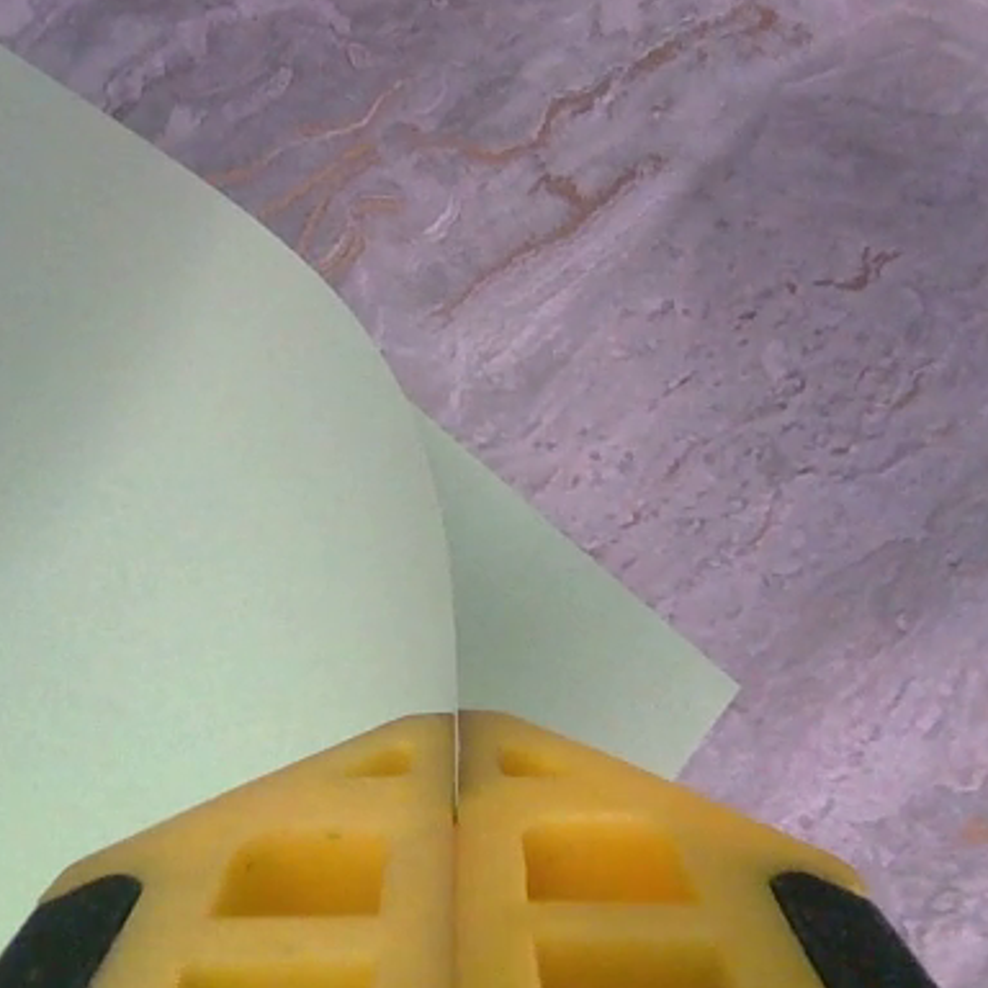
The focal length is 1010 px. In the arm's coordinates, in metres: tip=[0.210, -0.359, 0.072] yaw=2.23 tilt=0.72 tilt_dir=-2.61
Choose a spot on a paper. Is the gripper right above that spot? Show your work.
Paper: at (24, 526)
Where the gripper would land: (406, 737)
Gap right in the picture ≈ -0.056 m
Gap up in the picture ≈ 0.029 m
Picture right, in the arm's axes = (cos(yaw), sin(yaw)) = (cos(2.23), sin(2.23)) = (-0.612, 0.790)
Picture up, in the arm's axes = (-sin(yaw), cos(yaw)) = (-0.790, -0.612)
Move = gap right × picture right + gap up × picture up = -0.056 × (-0.612, 0.790) + 0.029 × (-0.790, -0.612) = (0.011, -0.062) m
New position = tip + move = (0.210, -0.359) + (0.011, -0.062) = (0.221, -0.421) m
Length of the move = √(0.011² + (-0.062)²) = 0.063 m
Lined up (within 0.02 m)? 0.063 ≥ 0.02, so no
